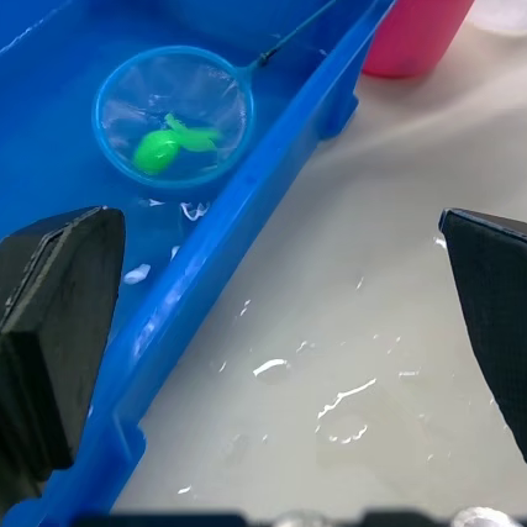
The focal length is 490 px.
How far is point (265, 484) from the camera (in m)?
0.20
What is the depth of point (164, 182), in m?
0.23
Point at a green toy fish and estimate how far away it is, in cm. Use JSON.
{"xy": [156, 153], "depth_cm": 23.2}
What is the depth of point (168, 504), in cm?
18.5
